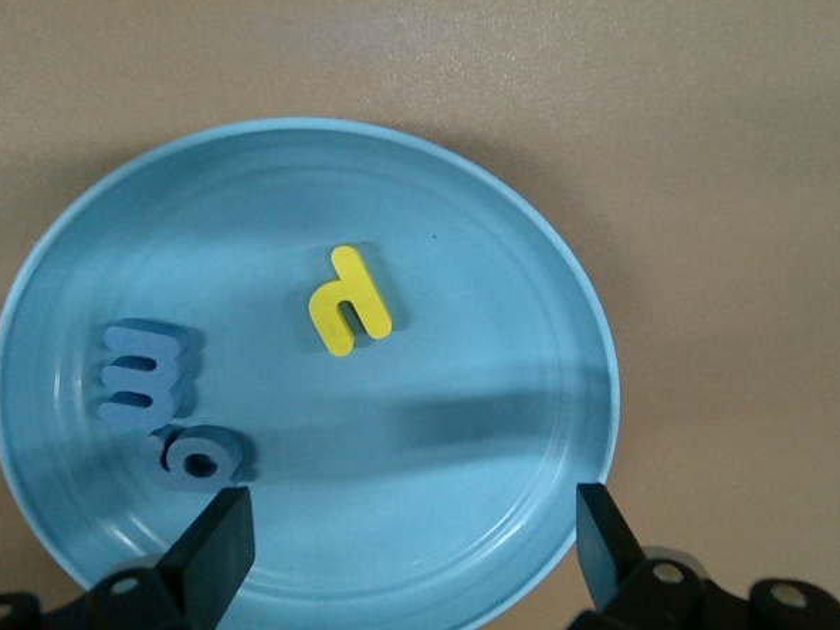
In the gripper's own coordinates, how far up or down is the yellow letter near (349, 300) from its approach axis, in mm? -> up 55 millimeters
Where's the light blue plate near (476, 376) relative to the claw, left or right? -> right
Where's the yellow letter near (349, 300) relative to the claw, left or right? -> left
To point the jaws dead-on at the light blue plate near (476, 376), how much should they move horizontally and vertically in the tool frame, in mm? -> right 20 millimeters, up 25 millimeters
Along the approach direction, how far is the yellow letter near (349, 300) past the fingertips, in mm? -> 23 millimeters
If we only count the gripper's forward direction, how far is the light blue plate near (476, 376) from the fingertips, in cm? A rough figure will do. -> 4 centimeters
